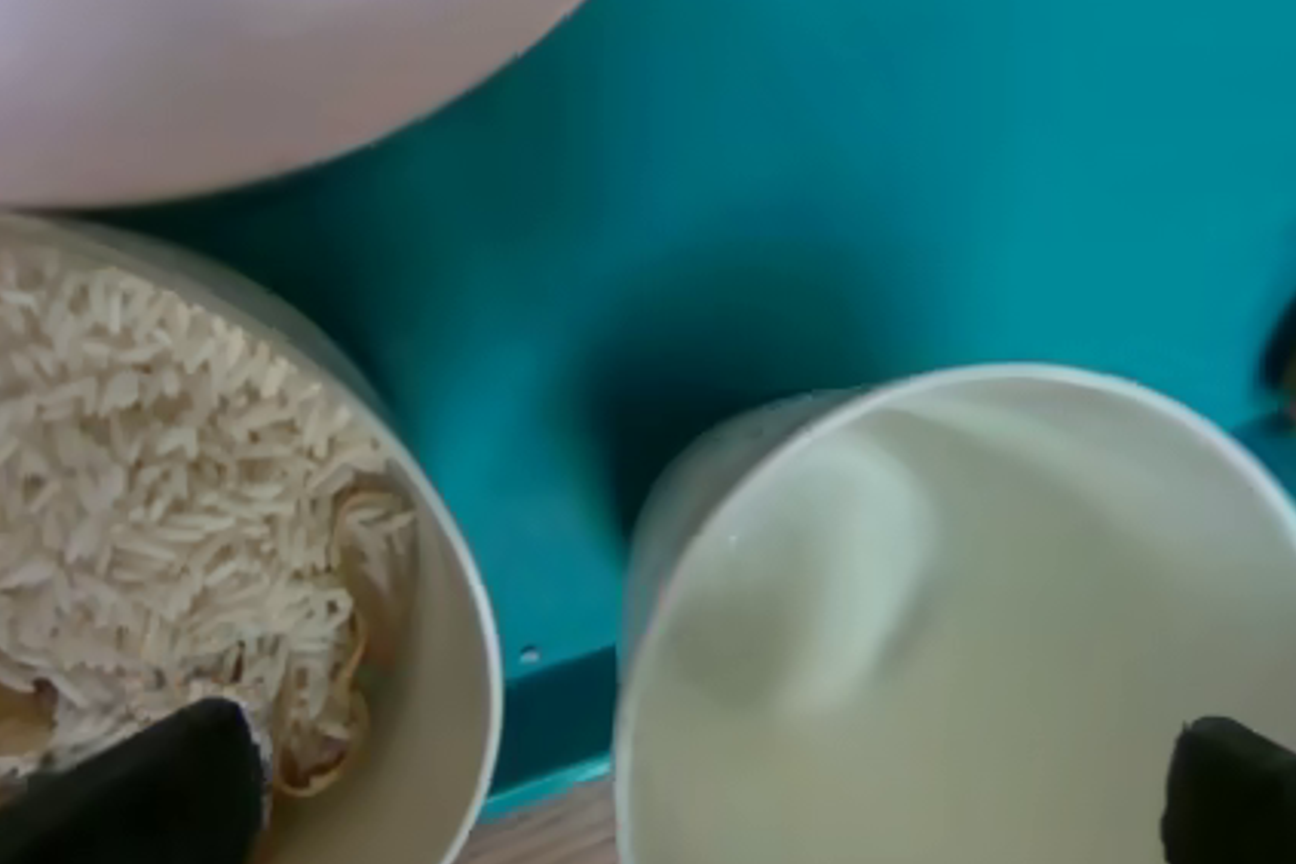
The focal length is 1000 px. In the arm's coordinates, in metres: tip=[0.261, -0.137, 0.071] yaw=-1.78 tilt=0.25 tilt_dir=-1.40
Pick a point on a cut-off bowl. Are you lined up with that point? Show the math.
Cut-off bowl: pixel (461, 693)
Where the gripper would land: (600, 437)
Gap right in the picture ≈ -0.025 m
Gap up in the picture ≈ -0.022 m
Picture right, in the arm's axes = (cos(yaw), sin(yaw)) = (cos(-1.78), sin(-1.78)) = (-0.208, -0.978)
Picture up, in the arm's axes = (-sin(yaw), cos(yaw)) = (0.978, -0.208)
Move = gap right × picture right + gap up × picture up = -0.025 × (-0.208, -0.978) + (-0.022) × (0.978, -0.208) = (-0.016, 0.029) m
New position = tip + move = (0.261, -0.137) + (-0.016, 0.029) = (0.245, -0.108) m
Distance to move = √((-0.016)² + 0.029²) = 0.033 m
Lined up (within 0.02 m)? 0.033 ≥ 0.02, so no
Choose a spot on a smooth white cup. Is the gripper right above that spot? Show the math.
Smooth white cup: pixel (963, 614)
Where the gripper would land: (600, 437)
Gap right in the picture ≈ 0.058 m
Gap up in the picture ≈ -0.029 m
Picture right, in the arm's axes = (cos(yaw), sin(yaw)) = (cos(-1.78), sin(-1.78)) = (-0.208, -0.978)
Picture up, in the arm's axes = (-sin(yaw), cos(yaw)) = (0.978, -0.208)
Move = gap right × picture right + gap up × picture up = 0.058 × (-0.208, -0.978) + (-0.029) × (0.978, -0.208) = (-0.040, -0.051) m
New position = tip + move = (0.261, -0.137) + (-0.040, -0.051) = (0.221, -0.188) m
Distance to move = √((-0.040)² + (-0.051)²) = 0.065 m
Lined up (within 0.02 m)? 0.065 ≥ 0.02, so no
